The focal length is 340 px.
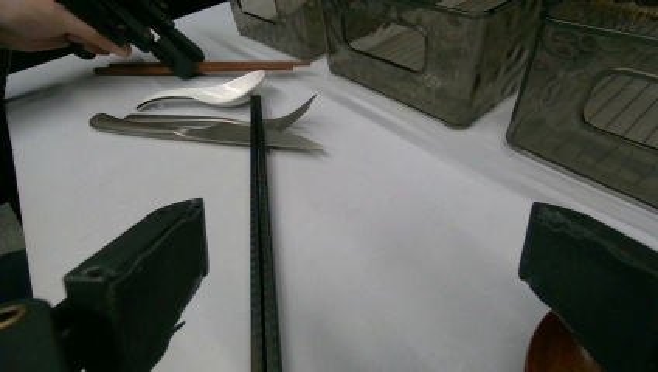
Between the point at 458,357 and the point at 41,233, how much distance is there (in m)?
0.259

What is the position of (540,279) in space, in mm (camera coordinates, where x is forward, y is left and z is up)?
(83, -52, -23)

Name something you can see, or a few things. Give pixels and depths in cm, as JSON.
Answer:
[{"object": "black chopsticks", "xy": [259, 233], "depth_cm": 18.9}, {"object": "white table", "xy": [402, 256], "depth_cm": 17.0}]

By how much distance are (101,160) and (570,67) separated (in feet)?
1.052

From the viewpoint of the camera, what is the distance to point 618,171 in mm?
169

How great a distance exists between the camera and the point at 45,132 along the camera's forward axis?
0.315m

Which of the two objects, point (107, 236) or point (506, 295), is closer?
point (506, 295)

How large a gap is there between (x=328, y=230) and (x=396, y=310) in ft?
0.189

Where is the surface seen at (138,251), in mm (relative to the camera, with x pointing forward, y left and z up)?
(61, 34, -12)

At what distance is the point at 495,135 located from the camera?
0.732 ft

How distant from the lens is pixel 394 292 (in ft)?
0.516

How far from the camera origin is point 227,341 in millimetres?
152

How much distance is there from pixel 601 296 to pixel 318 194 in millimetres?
155

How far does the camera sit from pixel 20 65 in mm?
457

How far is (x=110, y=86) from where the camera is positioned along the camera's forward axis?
0.369m

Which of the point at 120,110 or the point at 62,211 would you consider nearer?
the point at 62,211

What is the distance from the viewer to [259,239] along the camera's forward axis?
0.610 feet

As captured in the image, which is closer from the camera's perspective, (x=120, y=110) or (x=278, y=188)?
(x=278, y=188)
